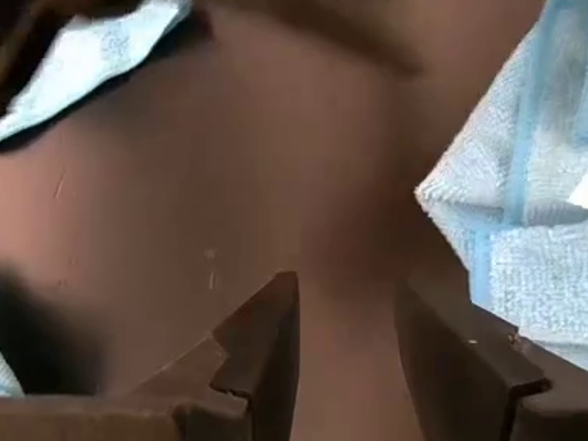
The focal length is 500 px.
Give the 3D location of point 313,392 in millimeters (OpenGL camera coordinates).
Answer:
(7, -65, -188)

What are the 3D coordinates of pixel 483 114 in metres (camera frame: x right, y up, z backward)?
(0.066, 0.037, -0.172)

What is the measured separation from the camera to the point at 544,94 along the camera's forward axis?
160 mm

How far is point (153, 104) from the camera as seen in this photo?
0.28 meters

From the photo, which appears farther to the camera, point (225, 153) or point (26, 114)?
point (26, 114)

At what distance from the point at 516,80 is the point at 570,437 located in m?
0.15

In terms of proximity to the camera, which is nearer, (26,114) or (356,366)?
(356,366)

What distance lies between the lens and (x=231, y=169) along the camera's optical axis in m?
0.24

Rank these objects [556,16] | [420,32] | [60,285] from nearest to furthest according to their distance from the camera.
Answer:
[556,16] < [420,32] < [60,285]

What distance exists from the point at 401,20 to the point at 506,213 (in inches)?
4.43

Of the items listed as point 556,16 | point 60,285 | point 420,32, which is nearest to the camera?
point 556,16

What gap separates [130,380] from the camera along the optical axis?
0.739 ft

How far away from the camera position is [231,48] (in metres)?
0.27

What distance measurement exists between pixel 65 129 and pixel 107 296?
0.392ft

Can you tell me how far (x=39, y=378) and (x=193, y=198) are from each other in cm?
11.9

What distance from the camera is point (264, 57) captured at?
25.5 cm

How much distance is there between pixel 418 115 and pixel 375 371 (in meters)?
0.10

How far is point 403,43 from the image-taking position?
222 mm

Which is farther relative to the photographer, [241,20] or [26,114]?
[26,114]

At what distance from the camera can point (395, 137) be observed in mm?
208

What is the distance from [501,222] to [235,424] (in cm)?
13.4

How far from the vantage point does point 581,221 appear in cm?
15.1

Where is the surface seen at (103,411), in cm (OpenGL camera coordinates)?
(-1.3, -1.3, -3.5)
